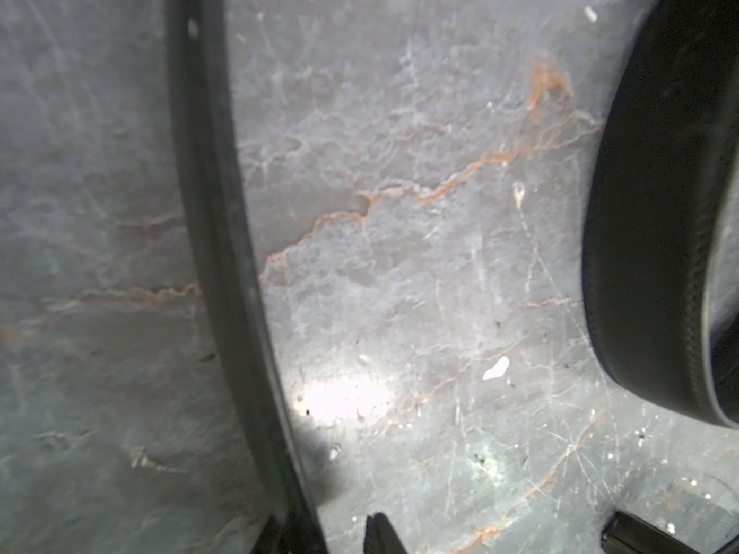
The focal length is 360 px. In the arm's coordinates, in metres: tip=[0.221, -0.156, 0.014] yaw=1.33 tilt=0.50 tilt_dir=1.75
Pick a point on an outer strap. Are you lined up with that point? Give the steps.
Outer strap: at (705, 43)
Going straight down, the gripper lands at: (313, 500)
Error right in the picture: about 0.115 m
Error up in the picture: about 0.118 m
Picture right, in the arm's axes = (cos(yaw), sin(yaw)) = (cos(1.33), sin(1.33)) = (0.238, 0.971)
Picture up, in the arm's axes = (-sin(yaw), cos(yaw)) = (-0.971, 0.238)
Move = error right * picture right + error up * picture up = 0.115 * (0.238, 0.971) + 0.118 * (-0.971, 0.238) = (-0.087, 0.140) m
New position = tip + move = (0.221, -0.156) + (-0.087, 0.140) = (0.134, -0.016) m
Distance to move = sqrt((-0.087)^2 + 0.140^2) = 0.165 m
Lined up (within 0.02 m)? 0.165 >= 0.02, so no
